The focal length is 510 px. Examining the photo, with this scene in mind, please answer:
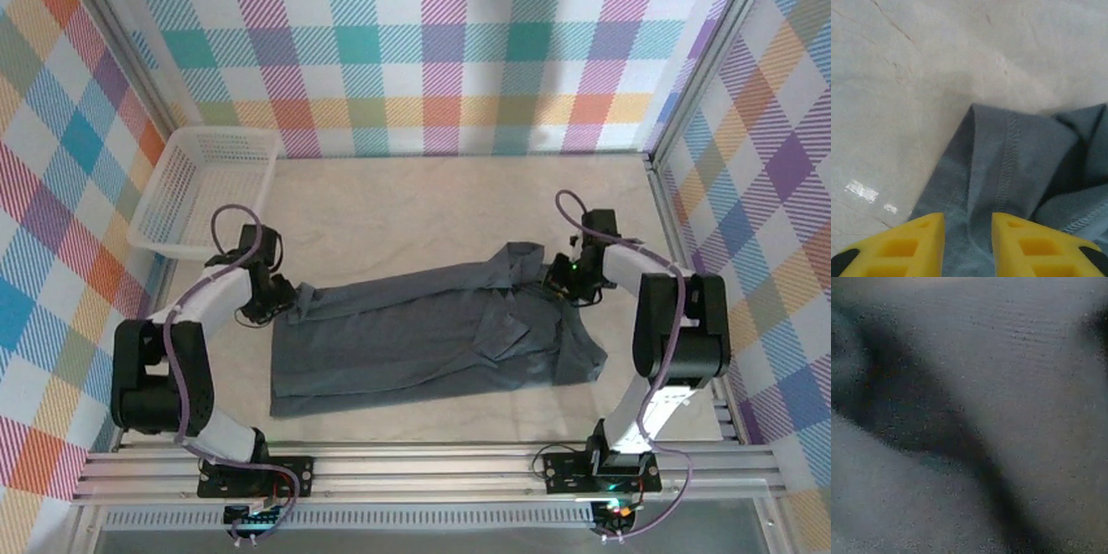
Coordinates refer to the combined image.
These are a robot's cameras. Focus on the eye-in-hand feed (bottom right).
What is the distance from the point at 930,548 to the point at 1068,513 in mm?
23

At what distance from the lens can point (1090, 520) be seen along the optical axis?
0.265 feet

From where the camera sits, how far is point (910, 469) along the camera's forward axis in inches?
3.32

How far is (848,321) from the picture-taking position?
3.97 inches

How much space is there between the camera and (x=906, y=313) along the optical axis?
92 mm

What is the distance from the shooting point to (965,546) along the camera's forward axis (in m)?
0.081

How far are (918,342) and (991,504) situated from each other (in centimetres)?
3.0

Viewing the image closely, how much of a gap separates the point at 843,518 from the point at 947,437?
2.2 cm

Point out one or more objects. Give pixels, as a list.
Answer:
- t-shirt (1012, 395)

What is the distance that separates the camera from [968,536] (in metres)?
0.081

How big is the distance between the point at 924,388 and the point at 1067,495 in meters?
0.032

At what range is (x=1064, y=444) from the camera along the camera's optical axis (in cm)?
7.8

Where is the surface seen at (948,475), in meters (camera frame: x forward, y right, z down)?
(0.085, -0.003, 0.010)

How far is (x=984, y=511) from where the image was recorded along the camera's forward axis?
8.4 cm

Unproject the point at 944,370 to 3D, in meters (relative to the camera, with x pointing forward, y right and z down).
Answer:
(0.086, -0.004, -0.007)
